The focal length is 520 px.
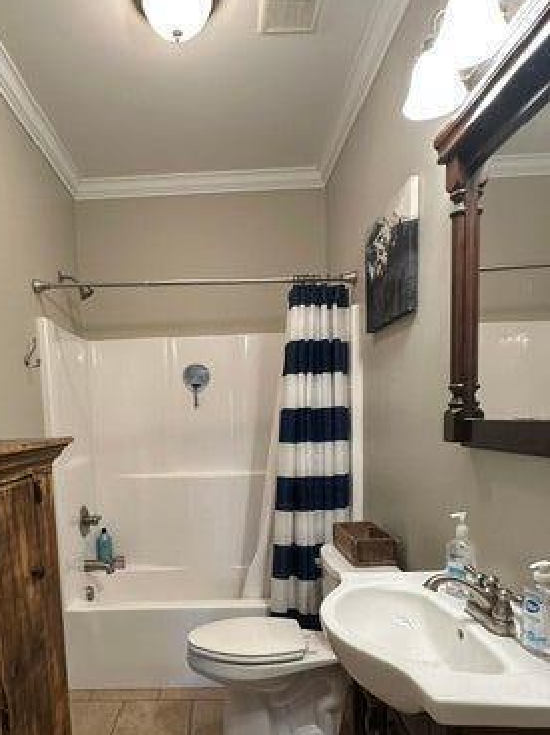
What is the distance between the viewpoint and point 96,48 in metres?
2.01

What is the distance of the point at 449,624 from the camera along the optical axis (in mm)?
1111

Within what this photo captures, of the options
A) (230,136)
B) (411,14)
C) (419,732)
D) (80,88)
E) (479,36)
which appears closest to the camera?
(419,732)

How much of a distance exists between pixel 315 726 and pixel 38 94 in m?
2.72

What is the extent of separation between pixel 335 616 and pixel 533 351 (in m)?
0.69

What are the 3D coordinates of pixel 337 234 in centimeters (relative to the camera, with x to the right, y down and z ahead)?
(29, -63, 289)

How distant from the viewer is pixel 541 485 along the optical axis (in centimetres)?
106

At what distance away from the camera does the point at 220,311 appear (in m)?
3.13

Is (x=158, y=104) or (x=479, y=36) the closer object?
(x=479, y=36)

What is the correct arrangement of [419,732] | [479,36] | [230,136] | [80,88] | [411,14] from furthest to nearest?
[230,136]
[80,88]
[411,14]
[479,36]
[419,732]

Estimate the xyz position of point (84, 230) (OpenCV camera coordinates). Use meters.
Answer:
(-1.10, -0.75, 3.03)

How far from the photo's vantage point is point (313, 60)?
225cm

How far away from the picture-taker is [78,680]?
2.17m

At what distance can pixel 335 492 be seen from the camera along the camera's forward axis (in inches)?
91.4

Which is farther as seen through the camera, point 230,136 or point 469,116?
point 230,136

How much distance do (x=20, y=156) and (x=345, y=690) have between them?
2.54m

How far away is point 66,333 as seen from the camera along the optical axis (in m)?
2.67

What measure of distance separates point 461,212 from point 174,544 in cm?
234

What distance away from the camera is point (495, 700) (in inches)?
28.9

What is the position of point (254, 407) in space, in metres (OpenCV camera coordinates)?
(-0.14, 0.26, 3.13)

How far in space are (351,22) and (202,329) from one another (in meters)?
1.55

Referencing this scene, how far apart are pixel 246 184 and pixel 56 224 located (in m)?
1.06

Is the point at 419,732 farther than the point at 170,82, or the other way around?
the point at 170,82
